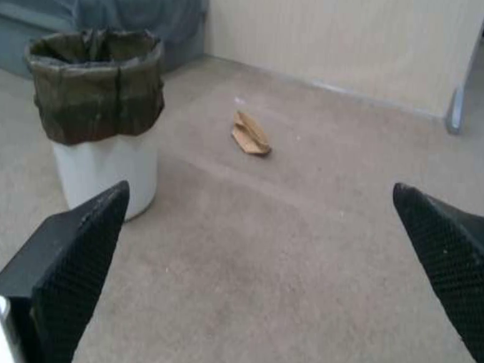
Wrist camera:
(1) Does the brown paper bag have a width larger than 6.3 cm? True or false?
Solution: true
(2) What's the camera depth reading for the trash bin? In centimeters, please.
Solution: 54.4 cm
(3) What distance separates the brown paper bag from the camera? In centimeters, please.
Solution: 99.4 cm
(4) Can you measure the trash bin to the brown paper bag? In centimeters, please.
Solution: 54.0 cm
